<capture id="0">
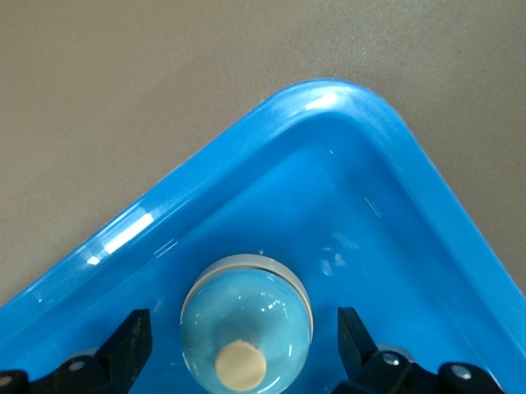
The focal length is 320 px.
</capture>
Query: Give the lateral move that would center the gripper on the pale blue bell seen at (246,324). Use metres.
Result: right: 0.003
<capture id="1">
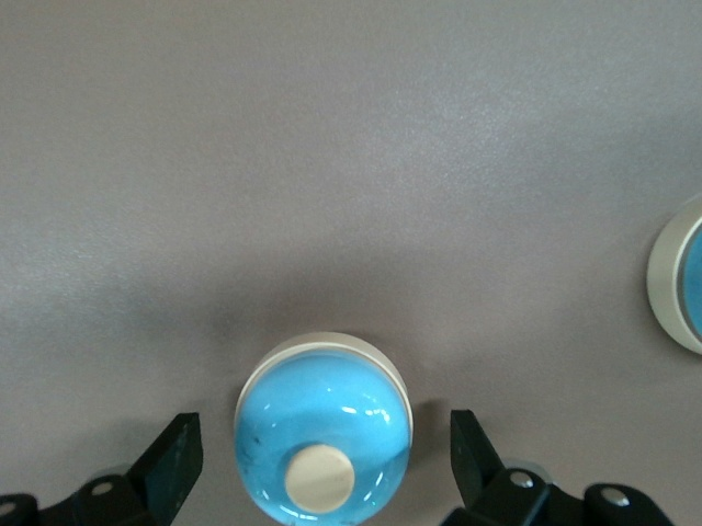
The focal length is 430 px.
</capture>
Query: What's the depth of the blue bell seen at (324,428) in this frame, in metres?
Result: 0.118
